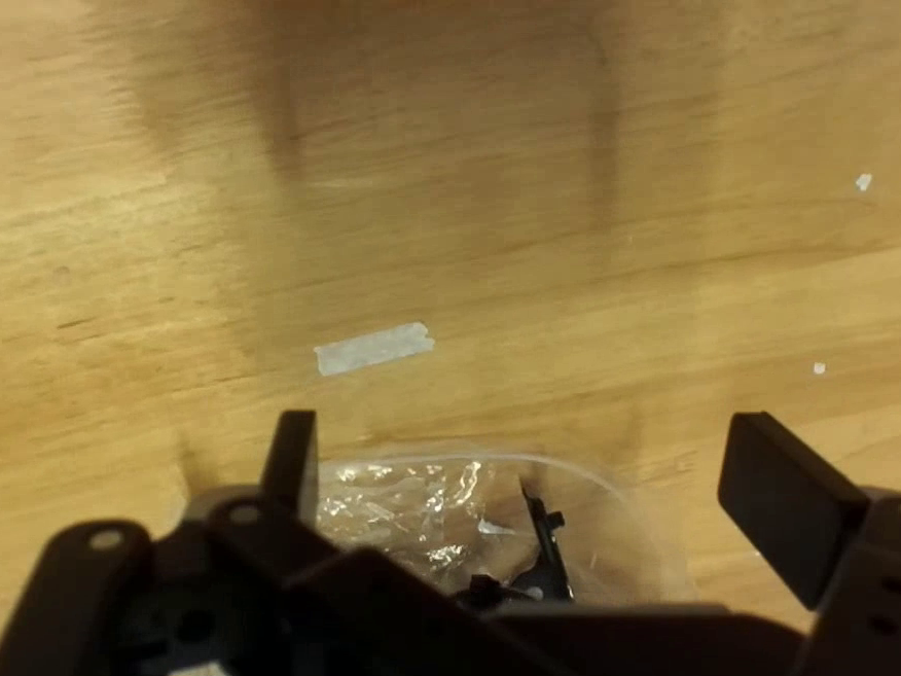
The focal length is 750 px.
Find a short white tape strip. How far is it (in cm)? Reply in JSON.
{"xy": [375, 348], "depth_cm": 26.4}
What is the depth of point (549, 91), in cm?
22.3
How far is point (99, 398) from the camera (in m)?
0.26
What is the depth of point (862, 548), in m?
0.10
